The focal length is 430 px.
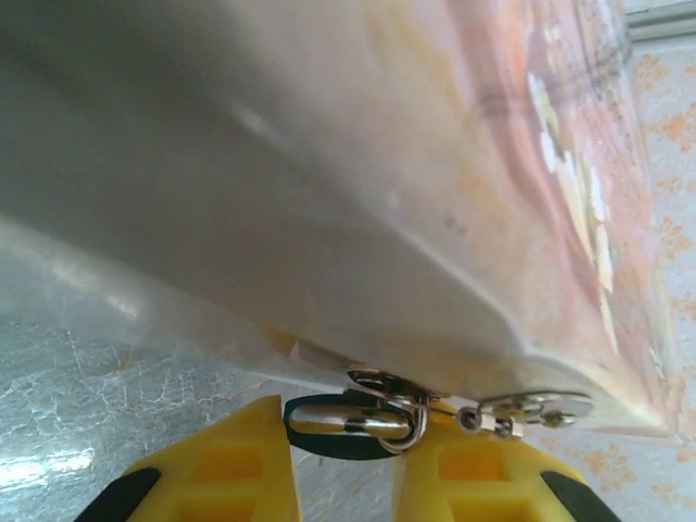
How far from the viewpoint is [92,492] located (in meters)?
0.15

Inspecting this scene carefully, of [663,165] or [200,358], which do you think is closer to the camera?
[200,358]

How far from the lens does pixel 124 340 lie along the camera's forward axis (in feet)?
0.50

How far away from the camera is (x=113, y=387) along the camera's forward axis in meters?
0.15

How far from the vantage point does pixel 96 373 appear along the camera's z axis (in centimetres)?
14.7

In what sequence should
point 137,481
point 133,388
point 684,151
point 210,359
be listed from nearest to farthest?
1. point 137,481
2. point 133,388
3. point 210,359
4. point 684,151

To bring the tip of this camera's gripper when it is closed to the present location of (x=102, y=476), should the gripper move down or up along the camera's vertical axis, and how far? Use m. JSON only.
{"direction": "down", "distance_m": 0.044}

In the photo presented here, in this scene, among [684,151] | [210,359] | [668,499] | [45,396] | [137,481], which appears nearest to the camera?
[137,481]

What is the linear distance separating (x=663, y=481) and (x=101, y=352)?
59.9cm

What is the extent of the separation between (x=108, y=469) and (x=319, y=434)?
124 millimetres

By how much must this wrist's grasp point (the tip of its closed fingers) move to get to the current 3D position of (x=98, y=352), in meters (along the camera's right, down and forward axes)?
(-0.085, -0.003, 0.052)

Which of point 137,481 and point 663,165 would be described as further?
point 663,165

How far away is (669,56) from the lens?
0.54 metres

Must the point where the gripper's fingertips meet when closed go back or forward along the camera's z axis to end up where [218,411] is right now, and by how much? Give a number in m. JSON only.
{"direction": "forward", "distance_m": 0.095}

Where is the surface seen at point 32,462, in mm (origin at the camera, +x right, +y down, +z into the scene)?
(-100, 65, 137)

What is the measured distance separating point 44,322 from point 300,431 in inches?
4.04

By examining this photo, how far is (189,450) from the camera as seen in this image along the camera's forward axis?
2.70 inches

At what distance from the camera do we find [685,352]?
19.09 inches

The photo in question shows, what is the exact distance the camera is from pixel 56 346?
13.6 cm

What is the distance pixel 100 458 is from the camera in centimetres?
15.3

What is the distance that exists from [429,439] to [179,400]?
0.13 m

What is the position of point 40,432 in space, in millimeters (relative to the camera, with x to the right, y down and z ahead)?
(-98, 55, 137)

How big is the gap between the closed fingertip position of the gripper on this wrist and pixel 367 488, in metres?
0.23

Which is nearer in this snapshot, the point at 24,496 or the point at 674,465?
the point at 24,496

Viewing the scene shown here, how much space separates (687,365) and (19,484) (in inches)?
23.97

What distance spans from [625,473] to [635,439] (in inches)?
1.66

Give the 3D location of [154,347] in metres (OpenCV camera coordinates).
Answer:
(-0.071, 0.032, 0.160)
